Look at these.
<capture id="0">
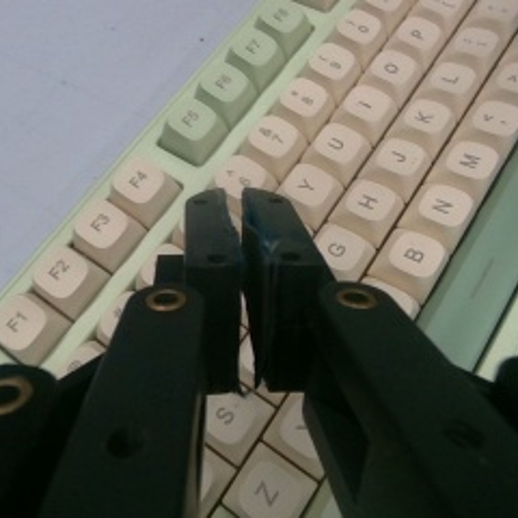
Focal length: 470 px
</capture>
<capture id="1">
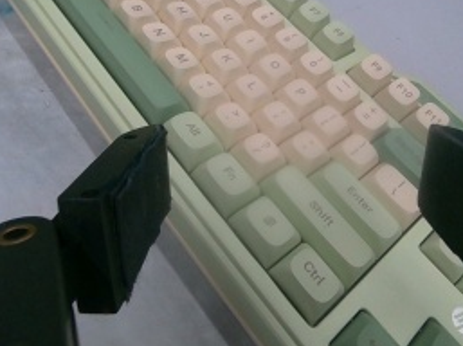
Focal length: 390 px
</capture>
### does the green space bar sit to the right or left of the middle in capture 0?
right

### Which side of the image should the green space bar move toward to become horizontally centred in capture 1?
right

